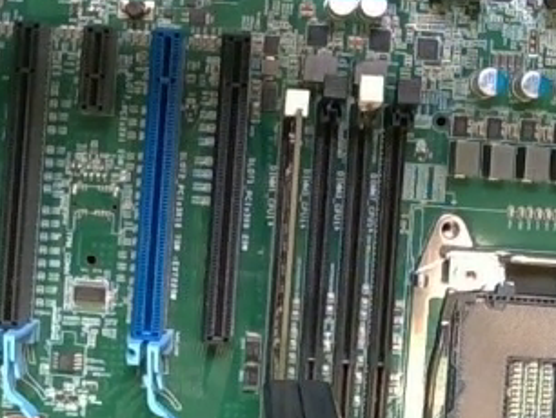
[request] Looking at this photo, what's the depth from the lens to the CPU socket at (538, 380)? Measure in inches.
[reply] 8.9
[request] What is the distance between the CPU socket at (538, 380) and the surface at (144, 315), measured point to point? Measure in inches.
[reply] 4.7
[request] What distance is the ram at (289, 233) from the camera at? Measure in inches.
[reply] 8.6
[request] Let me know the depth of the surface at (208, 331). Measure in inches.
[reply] 8.3
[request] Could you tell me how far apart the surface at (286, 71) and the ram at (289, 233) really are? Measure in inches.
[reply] 1.9
